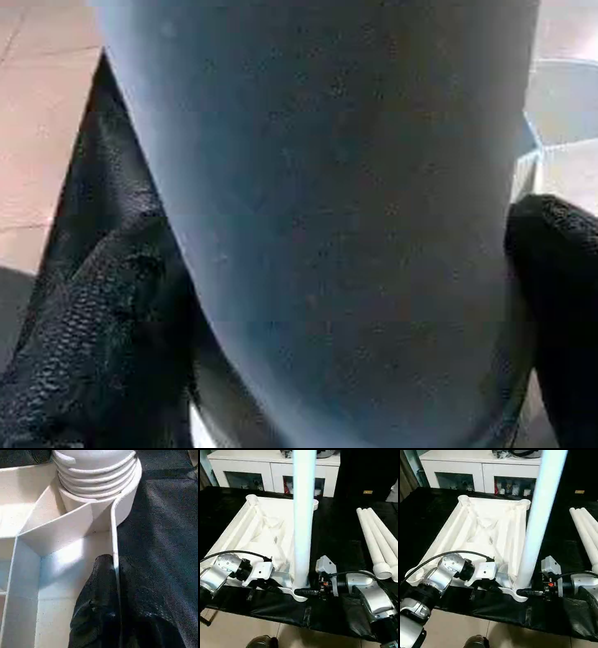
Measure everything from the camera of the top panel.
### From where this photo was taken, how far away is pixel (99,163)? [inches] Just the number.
8.4

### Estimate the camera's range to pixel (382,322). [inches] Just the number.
3.0

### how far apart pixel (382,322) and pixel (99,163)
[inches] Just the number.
6.3

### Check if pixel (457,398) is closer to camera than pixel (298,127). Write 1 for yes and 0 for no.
0

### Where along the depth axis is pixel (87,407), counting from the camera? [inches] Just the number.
2.7

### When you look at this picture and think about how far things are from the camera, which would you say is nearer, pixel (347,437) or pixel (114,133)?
pixel (347,437)

